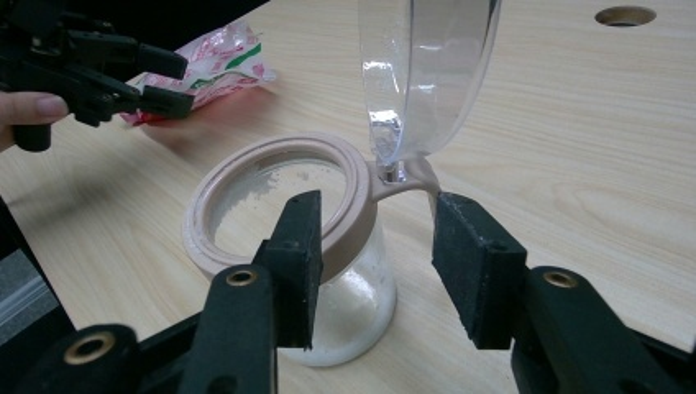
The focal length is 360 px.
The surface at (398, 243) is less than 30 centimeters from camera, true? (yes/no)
Yes
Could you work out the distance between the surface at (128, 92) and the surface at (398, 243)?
23.9 centimeters
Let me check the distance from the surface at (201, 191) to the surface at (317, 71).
29.8 centimeters
